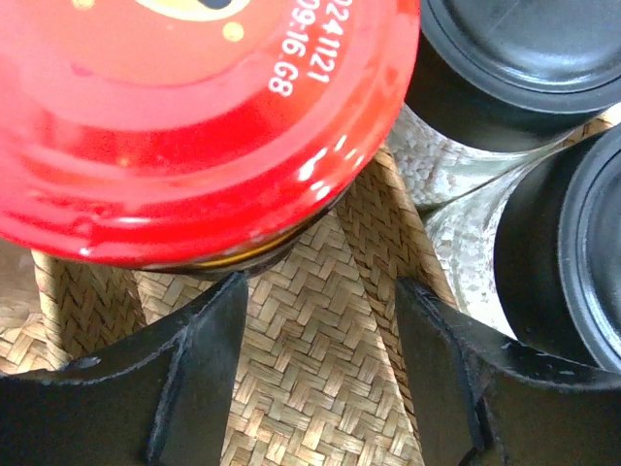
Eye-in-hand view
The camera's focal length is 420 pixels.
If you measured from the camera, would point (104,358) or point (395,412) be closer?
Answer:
Point (104,358)
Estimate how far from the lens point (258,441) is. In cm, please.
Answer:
18.3 cm
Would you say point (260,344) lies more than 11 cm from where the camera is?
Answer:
Yes
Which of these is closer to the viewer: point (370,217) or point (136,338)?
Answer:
Point (136,338)
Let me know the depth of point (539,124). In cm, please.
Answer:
11.3 cm
